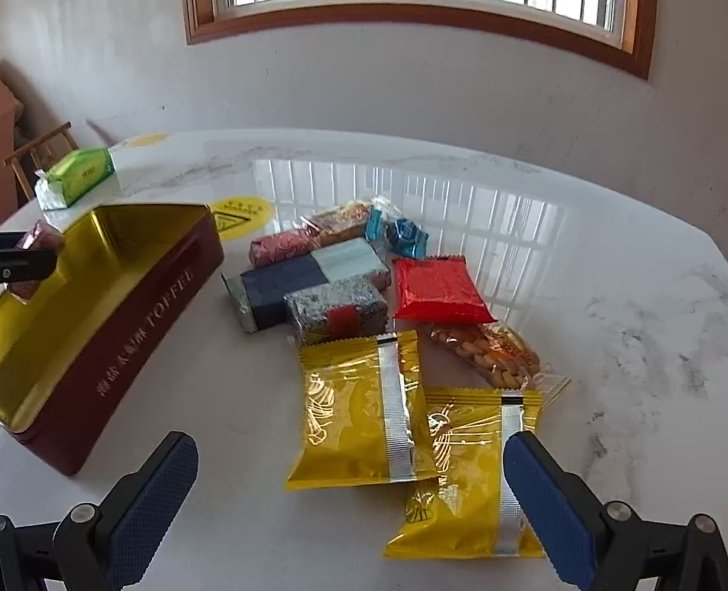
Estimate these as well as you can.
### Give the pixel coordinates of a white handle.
This image doesn't seem to have a white handle in it.

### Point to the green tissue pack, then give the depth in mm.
column 77, row 175, 450 millimeters

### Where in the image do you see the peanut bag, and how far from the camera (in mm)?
column 486, row 356, 209 millimeters

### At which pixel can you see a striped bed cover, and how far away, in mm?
I'd need a view that shows the striped bed cover, and this one doesn't.

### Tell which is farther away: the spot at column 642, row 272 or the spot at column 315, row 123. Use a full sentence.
Of the two, the spot at column 642, row 272 and the spot at column 315, row 123, the farther is the spot at column 315, row 123.

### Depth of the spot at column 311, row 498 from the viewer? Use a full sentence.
The z-distance from the camera to the spot at column 311, row 498 is 161 millimeters.

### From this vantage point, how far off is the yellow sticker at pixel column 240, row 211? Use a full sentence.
The range from the camera to the yellow sticker at pixel column 240, row 211 is 378 millimeters.

